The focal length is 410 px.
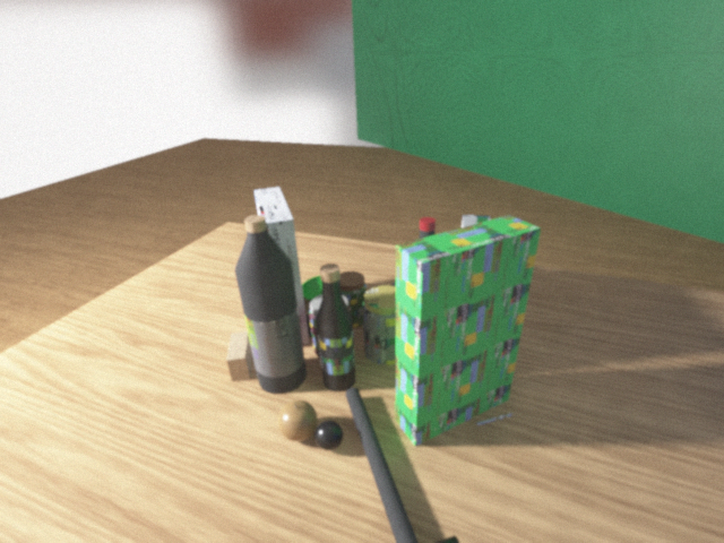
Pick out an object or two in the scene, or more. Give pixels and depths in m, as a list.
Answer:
- box (240,356): 0.734 m
- jar (380,325): 0.723 m
- ball (328,434): 0.597 m
- bottle (270,310): 0.636 m

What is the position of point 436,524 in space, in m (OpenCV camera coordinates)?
(0.093, 0.318, 0.518)

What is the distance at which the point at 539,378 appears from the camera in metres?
0.731

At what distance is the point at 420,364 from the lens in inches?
21.28

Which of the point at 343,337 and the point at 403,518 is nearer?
the point at 403,518

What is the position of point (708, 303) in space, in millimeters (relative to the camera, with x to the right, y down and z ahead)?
(763, 71, 907)

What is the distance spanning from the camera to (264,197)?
0.810 meters

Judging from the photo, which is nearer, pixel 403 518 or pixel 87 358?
pixel 403 518

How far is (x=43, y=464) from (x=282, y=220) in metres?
0.514

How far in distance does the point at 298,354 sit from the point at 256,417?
0.121 metres

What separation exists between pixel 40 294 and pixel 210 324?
209.4cm

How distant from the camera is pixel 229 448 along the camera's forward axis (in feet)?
2.059

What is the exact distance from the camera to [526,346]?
0.806m

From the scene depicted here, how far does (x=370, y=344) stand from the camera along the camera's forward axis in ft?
2.489

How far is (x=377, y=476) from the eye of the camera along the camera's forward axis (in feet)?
1.820

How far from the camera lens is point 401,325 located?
55.5 centimetres

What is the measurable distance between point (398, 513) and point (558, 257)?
234.8cm

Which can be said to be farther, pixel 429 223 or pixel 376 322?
pixel 429 223
